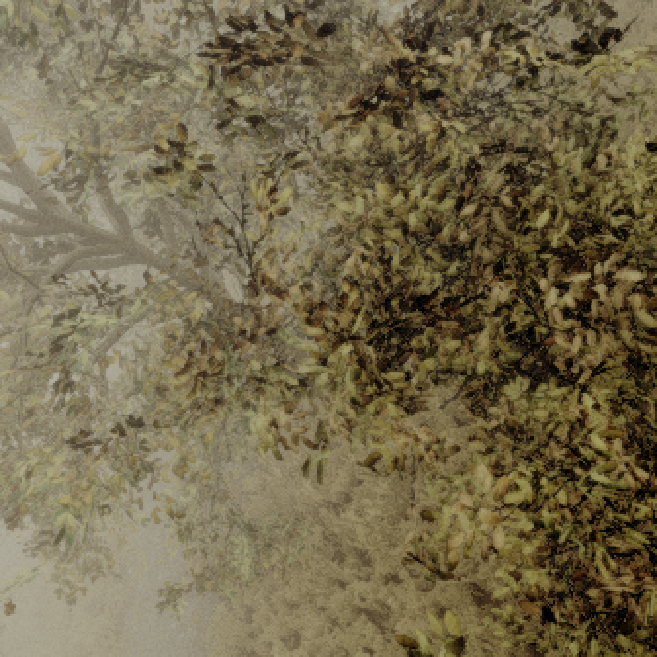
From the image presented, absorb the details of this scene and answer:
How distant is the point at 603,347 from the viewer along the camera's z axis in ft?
11.8

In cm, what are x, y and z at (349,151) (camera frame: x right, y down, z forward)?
(16, -149, 530)

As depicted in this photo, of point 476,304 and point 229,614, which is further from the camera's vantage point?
point 229,614

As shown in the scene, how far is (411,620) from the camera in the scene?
7.82 metres

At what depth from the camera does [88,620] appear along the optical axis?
14.8 m

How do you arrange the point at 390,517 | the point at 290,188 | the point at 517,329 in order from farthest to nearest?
the point at 390,517
the point at 290,188
the point at 517,329

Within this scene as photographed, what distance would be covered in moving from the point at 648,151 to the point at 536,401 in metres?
1.68

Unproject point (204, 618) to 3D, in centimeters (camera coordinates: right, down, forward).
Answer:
(-246, 572, 1216)

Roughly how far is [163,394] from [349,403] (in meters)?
4.64

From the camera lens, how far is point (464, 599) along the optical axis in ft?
25.6

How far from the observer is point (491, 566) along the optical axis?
785cm

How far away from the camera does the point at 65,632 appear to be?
15314 millimetres

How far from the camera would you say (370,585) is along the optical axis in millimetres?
9066

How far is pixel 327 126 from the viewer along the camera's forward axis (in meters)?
3.76

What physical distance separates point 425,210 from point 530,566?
2.15 m

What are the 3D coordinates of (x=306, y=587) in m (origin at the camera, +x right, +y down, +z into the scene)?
(-0.37, 4.08, 9.78)

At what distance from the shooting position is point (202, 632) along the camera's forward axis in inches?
470

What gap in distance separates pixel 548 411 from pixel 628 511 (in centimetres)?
87

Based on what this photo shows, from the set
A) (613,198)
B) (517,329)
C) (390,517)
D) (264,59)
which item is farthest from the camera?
(390,517)

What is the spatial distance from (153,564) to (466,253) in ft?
43.2

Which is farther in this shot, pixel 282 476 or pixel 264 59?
pixel 282 476

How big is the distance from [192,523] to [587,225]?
23.9 feet

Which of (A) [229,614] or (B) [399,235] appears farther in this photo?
(A) [229,614]
